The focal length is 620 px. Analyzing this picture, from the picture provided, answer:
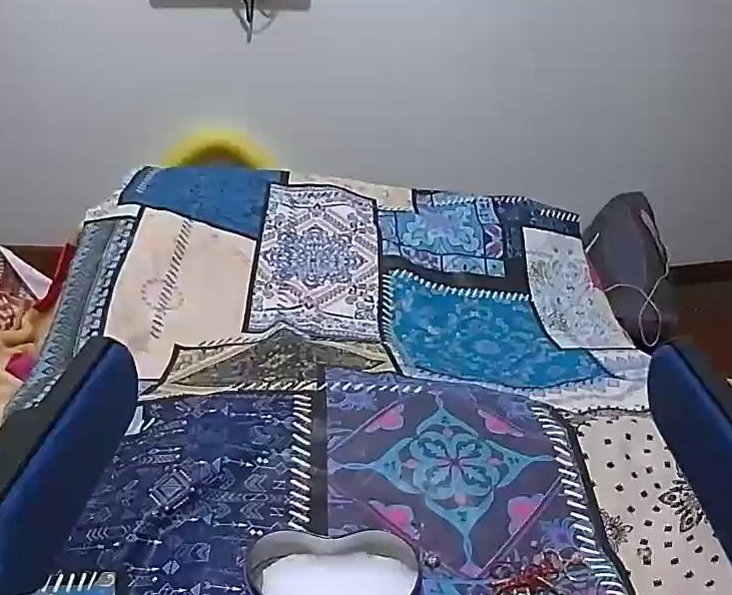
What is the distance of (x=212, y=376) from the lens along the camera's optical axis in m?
0.597

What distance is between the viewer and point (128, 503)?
0.396 metres

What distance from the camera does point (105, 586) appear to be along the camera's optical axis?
13.62 inches

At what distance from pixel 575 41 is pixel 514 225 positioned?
910 mm

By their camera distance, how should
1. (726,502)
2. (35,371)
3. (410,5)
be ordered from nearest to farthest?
1. (726,502)
2. (35,371)
3. (410,5)

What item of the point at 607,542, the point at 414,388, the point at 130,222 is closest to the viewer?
the point at 607,542

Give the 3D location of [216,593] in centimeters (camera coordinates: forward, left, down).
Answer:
(34.1, 9.1, 18.6)

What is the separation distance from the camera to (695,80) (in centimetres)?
163.9

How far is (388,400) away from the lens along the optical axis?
1.660ft

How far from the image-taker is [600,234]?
170.2 cm

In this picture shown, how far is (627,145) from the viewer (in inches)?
67.41

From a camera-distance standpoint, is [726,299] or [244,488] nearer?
[244,488]

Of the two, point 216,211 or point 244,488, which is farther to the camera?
point 216,211

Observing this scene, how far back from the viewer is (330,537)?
39.4cm

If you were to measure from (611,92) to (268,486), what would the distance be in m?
1.604

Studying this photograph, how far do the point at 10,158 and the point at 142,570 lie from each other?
4.999 feet

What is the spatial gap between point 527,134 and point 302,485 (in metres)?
1.449

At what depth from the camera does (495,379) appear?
672 millimetres

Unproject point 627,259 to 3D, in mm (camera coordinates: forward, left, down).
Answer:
(1618, -729, -84)

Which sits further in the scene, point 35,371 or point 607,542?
point 35,371

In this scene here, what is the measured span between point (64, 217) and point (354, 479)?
4.853 ft

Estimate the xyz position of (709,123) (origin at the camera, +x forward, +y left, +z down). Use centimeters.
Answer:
(171.7, -111.9, -52.0)

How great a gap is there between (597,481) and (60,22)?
1.576 meters
